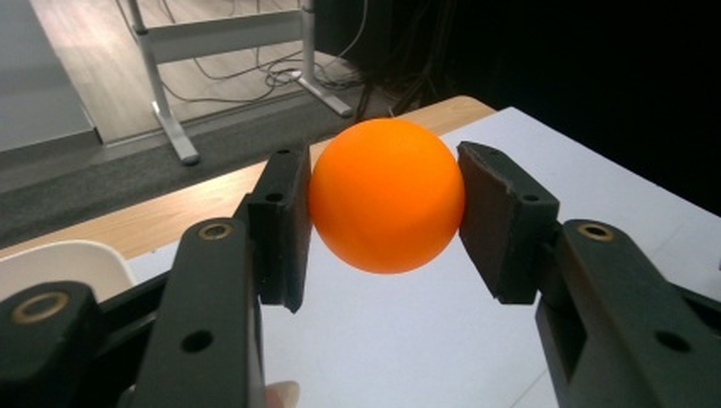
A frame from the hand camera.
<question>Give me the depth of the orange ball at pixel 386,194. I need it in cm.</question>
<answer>about 9.6 centimeters</answer>
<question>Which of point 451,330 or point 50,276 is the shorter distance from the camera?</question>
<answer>point 50,276</answer>
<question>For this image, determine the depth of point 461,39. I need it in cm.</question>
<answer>about 154.5 centimeters</answer>
